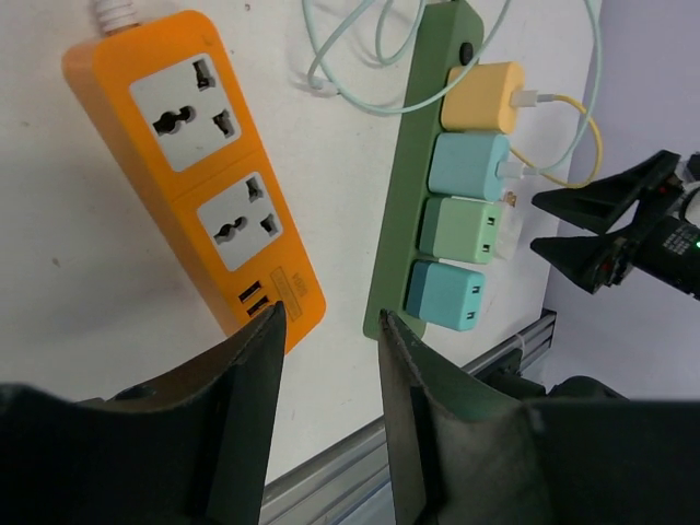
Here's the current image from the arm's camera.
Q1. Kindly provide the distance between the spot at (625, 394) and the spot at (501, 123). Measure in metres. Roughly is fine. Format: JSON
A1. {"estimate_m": 0.66}

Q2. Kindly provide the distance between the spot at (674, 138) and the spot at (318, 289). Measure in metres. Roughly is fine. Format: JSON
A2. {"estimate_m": 0.67}

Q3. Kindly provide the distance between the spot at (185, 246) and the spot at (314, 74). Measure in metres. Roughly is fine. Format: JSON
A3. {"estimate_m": 0.13}

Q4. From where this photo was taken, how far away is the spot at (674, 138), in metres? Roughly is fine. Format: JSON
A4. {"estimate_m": 0.63}

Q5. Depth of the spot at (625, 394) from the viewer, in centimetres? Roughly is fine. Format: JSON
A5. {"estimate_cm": 72}

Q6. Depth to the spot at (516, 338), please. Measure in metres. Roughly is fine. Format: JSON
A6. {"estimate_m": 0.63}

